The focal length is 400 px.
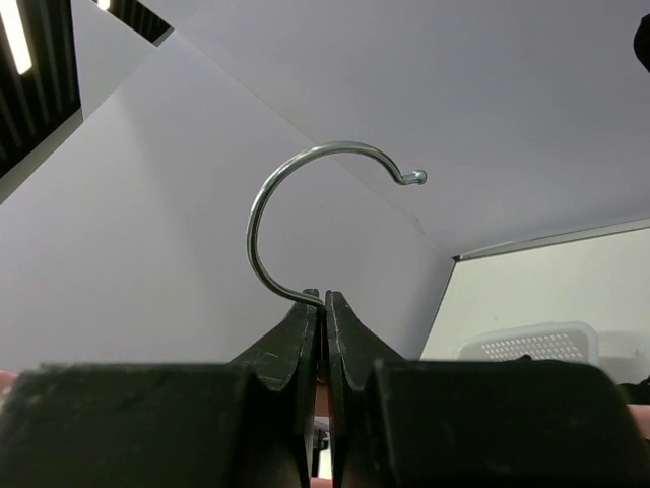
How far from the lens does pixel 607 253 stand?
0.770 meters

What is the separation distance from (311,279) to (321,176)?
0.869 ft

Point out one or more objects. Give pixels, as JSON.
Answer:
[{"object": "hook", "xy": [251, 237]}]

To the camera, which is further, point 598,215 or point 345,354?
point 598,215

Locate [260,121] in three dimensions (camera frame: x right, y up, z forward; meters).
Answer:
(-0.150, 0.291, 0.961)

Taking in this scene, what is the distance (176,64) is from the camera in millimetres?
877

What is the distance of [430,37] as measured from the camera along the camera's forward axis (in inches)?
26.44

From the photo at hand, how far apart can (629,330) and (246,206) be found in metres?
0.757

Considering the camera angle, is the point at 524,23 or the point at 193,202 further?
the point at 193,202

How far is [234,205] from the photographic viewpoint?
0.891m

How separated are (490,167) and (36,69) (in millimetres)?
2873

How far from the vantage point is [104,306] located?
0.730m

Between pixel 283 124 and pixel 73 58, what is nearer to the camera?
pixel 283 124

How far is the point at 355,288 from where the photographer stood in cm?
102.0

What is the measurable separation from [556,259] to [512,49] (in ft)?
1.529

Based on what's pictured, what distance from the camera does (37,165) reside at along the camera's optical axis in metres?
2.949

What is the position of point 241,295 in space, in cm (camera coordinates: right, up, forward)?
(-17.6, -11.3, 86.2)

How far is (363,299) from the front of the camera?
1.025 metres
